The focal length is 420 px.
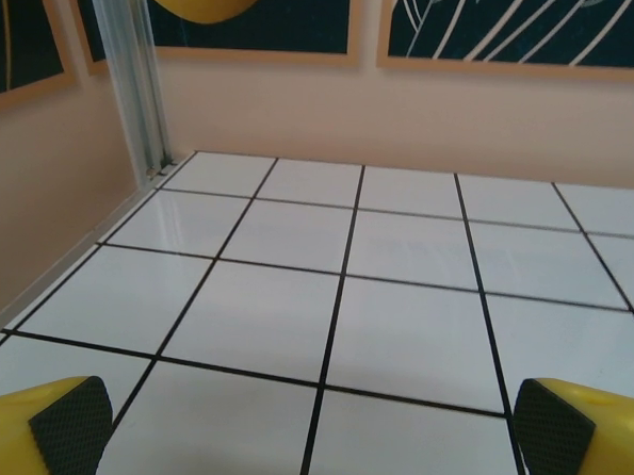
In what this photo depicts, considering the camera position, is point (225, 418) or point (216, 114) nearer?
point (225, 418)

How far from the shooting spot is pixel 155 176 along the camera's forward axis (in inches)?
19.79

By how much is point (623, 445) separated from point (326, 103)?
445 millimetres

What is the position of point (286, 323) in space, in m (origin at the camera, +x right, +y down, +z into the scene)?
(-0.020, 0.056, 0.273)

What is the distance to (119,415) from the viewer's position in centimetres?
21.3

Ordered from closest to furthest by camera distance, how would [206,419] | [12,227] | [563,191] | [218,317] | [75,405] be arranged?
[75,405] < [206,419] < [218,317] < [12,227] < [563,191]

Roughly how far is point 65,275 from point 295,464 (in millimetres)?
224

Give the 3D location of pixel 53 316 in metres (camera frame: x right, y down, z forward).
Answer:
(-0.174, 0.052, 0.271)

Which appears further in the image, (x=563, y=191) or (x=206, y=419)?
(x=563, y=191)

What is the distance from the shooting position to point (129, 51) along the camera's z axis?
0.45m

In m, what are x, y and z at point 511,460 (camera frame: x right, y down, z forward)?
(0.093, 0.107, 0.200)

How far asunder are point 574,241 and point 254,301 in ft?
0.90

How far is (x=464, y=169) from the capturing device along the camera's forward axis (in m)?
0.48

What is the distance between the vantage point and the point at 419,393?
23.0cm

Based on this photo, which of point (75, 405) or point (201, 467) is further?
point (201, 467)

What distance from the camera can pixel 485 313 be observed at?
0.28m

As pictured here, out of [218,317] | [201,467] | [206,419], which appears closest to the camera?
[201,467]

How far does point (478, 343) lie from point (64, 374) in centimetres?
24.6

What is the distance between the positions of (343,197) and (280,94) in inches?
5.88

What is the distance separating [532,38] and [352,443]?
40.2 cm

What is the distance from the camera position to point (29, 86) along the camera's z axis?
0.34m

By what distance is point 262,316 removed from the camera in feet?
0.91

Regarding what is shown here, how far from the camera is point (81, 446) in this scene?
3.23 inches
